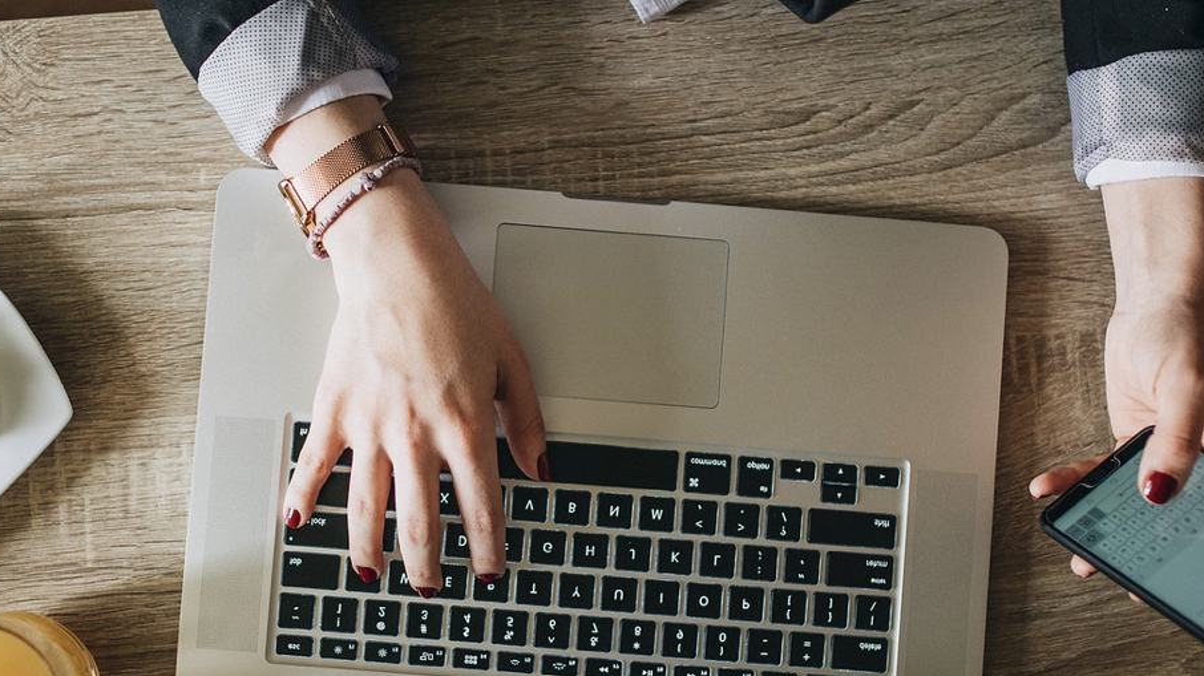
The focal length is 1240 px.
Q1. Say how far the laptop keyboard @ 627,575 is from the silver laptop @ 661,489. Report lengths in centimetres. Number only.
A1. 4.0

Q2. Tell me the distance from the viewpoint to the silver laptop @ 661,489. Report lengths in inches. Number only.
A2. 21.4

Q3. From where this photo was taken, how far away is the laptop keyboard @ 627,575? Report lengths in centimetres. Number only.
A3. 54.5

